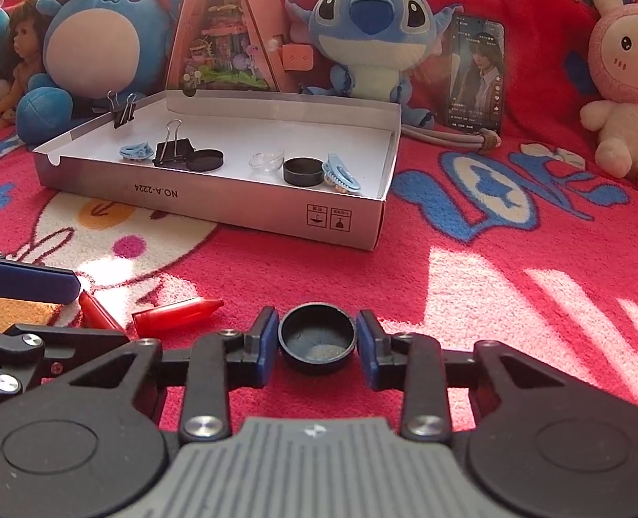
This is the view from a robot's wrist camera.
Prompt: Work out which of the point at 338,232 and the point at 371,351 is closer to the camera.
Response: The point at 371,351.

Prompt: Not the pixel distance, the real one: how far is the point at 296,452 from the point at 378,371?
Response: About 4.9 centimeters.

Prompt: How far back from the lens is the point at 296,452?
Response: About 5.3 centimeters.

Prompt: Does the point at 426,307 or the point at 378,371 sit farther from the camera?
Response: The point at 426,307.

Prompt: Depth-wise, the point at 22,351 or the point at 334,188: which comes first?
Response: The point at 22,351.

